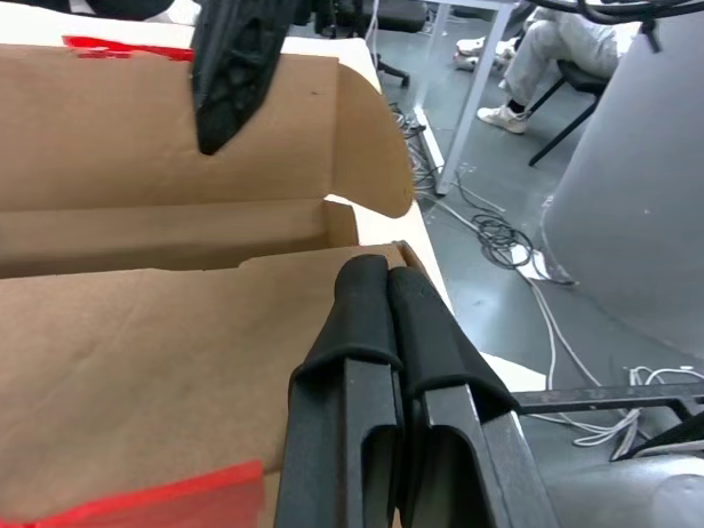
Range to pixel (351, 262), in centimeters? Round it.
It's 10 cm away.
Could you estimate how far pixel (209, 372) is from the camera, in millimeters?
Somewhere near 129 mm.
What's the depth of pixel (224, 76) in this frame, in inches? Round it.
About 6 in from the camera.
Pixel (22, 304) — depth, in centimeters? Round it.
Approximately 15 cm.
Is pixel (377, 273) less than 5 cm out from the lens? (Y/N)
N
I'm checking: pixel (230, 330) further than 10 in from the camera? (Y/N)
N
